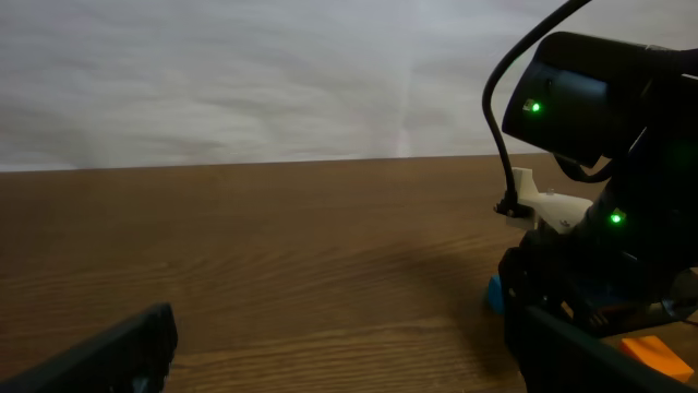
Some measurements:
Q: Estimate depth: the orange cube.
[A] 845 millimetres
[B] 229 millimetres
[C] 440 millimetres
[D] 1623 millimetres
A: B
Q: In the gripper's own frame, where vertically is the orange cube compared with the gripper's line of pointing?
[A] down 116 millimetres
[B] up 116 millimetres
A: A
Q: What's the horizontal offset of the orange cube from the tool tip in this view?
[A] right 193 millimetres
[B] left 193 millimetres
A: A
